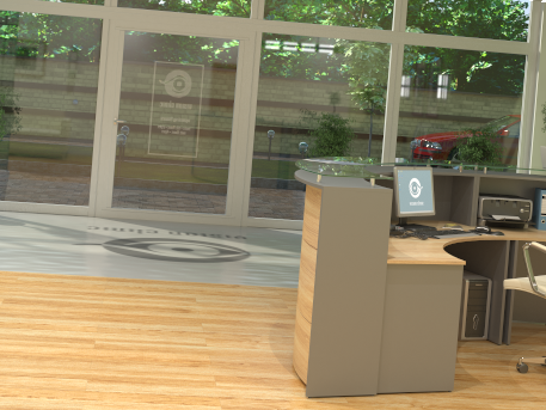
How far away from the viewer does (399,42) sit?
12.0m

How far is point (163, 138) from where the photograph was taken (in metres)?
11.8

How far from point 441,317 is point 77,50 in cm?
702

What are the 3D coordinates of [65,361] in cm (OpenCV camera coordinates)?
(-112, 83, 578)

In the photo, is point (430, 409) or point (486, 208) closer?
point (430, 409)

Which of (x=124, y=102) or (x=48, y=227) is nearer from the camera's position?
(x=48, y=227)

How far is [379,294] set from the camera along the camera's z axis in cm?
555

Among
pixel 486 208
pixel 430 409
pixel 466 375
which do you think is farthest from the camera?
pixel 486 208

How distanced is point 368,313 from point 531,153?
7.26 metres

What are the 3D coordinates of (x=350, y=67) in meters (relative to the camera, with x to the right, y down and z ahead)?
(0.89, -1.57, 12.00)

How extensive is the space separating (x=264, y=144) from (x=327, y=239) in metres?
6.65

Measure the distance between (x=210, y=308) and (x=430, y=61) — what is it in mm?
5694

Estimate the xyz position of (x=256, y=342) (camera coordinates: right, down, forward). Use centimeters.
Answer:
(-10, 83, 657)

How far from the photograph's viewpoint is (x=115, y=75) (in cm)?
1167

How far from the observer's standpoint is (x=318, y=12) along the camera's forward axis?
1188 centimetres

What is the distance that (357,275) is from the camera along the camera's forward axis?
5491mm

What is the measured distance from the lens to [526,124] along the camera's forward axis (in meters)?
12.3

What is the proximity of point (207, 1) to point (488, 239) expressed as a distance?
584 cm

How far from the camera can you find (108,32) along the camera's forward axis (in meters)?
11.6

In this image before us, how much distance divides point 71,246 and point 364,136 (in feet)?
13.1

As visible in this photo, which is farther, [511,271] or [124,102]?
[124,102]

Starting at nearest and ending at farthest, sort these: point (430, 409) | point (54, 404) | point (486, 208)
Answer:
point (54, 404) < point (430, 409) < point (486, 208)

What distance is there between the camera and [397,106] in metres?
12.1
